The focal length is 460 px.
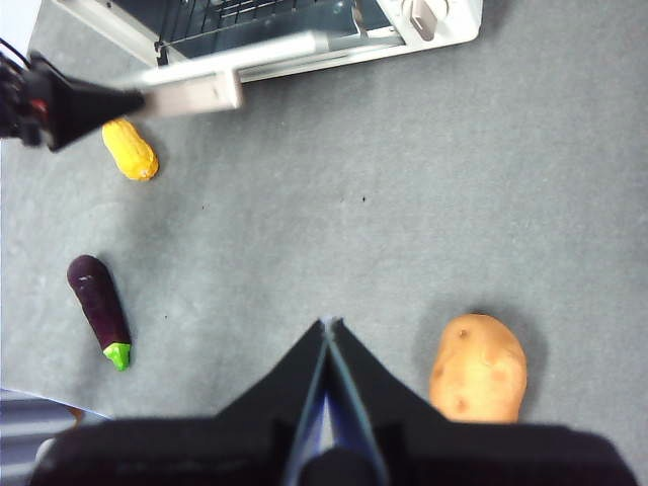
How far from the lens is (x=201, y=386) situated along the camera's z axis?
1.604 ft

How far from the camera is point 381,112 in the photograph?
462mm

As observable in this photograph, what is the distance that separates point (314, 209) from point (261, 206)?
0.229 ft

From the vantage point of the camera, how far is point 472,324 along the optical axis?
334 millimetres

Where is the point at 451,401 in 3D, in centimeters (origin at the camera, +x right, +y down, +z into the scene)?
(8.2, 11.1, 31.7)

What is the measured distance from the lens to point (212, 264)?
52.4cm

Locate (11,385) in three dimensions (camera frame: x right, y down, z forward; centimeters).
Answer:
(-45.9, 20.6, 65.2)

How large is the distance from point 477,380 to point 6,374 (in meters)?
0.680

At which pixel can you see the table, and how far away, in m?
(326, 253), 0.454 m

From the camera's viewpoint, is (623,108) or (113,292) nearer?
(623,108)

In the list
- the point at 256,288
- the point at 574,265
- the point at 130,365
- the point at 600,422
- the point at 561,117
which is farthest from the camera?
the point at 130,365

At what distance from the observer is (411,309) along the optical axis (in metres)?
0.399

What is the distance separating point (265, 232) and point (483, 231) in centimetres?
23.0

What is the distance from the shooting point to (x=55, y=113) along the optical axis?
15.78 inches

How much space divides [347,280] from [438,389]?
14.2 cm

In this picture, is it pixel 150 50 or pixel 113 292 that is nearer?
pixel 150 50

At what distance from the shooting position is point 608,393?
1.041ft

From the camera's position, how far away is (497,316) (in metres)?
0.363
